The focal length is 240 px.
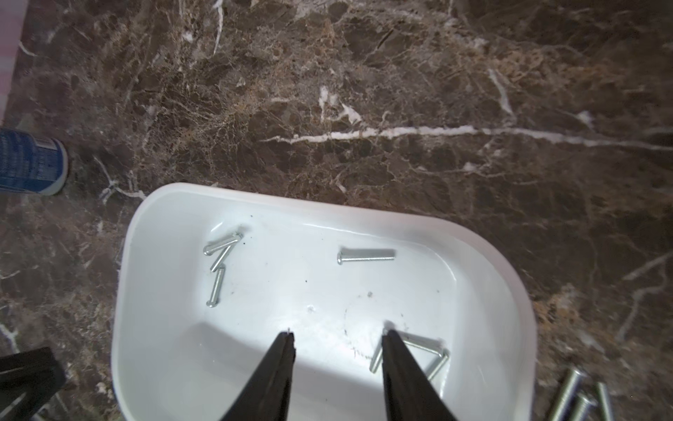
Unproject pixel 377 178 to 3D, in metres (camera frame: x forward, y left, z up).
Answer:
(0.185, -0.034, 0.024)

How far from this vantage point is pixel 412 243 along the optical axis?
0.565 ft

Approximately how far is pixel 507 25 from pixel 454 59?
0.038 metres

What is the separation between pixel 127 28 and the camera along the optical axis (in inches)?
10.43

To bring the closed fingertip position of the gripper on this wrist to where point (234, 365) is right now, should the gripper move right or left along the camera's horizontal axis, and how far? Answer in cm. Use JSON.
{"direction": "left", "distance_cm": 8.9}

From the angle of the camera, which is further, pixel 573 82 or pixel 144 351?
pixel 144 351

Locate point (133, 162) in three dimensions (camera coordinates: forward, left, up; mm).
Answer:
(256, 218, 49)

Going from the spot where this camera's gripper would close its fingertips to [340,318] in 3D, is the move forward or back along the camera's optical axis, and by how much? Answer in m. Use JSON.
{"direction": "forward", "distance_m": 0.092}

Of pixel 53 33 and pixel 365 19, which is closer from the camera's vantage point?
pixel 365 19

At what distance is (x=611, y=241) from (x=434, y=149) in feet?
0.388

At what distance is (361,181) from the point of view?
0.619ft

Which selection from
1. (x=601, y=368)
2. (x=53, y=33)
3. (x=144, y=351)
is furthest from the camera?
(x=53, y=33)

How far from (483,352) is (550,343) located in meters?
0.053

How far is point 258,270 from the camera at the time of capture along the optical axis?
0.207 m

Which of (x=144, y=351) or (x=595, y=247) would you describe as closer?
(x=595, y=247)

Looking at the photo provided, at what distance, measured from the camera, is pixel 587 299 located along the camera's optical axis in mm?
148

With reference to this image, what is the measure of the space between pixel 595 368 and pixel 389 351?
0.163m

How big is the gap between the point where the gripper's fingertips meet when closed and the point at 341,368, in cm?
11.1

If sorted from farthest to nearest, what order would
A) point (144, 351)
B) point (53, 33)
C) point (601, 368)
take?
1. point (53, 33)
2. point (144, 351)
3. point (601, 368)

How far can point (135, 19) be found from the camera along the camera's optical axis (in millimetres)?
262

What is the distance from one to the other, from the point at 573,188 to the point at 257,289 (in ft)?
0.790

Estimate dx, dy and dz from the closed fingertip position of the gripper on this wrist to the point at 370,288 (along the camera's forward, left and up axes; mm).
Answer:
(86, -28, -5)

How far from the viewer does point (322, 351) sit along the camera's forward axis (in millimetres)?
190

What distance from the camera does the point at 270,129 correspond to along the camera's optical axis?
0.212 meters

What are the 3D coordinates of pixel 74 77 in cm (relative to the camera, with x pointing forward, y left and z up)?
(28.7, 31.6, 15.2)

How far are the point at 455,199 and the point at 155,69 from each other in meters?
0.318

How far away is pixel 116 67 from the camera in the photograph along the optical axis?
26.8 cm
